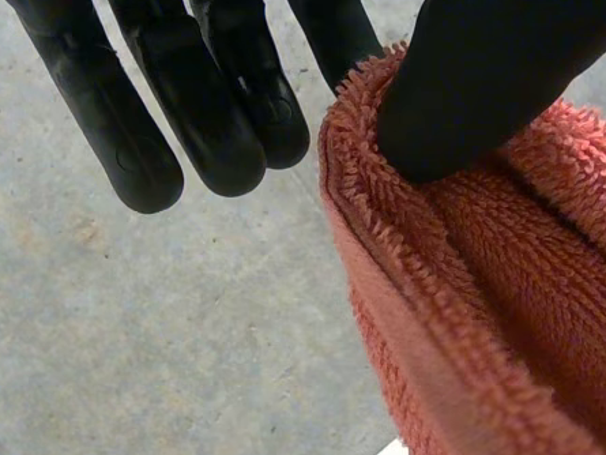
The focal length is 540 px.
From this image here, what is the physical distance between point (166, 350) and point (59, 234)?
0.179 m

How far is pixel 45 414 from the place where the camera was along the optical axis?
587 mm

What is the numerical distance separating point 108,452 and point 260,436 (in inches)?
6.65

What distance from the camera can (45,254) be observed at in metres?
0.596

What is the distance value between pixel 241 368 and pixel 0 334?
0.268 metres

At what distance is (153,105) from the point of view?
2.065 ft

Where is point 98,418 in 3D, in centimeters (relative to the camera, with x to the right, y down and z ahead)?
(-22.6, 21.1, 59.7)

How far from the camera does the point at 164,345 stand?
614mm

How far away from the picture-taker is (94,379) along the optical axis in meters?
0.599

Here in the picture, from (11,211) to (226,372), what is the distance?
0.998ft

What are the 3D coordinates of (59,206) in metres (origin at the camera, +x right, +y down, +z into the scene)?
(-0.278, -0.024, 0.601)

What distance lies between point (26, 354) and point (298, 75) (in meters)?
0.453

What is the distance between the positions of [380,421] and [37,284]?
42.8cm

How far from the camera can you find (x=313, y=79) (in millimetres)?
667

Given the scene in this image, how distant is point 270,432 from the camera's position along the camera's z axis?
2.070 feet

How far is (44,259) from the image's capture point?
0.595m

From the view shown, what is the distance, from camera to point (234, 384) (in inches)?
24.67

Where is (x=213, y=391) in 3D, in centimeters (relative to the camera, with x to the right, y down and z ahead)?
(-10.3, 18.7, 62.2)

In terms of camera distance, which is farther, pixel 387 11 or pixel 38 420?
pixel 387 11
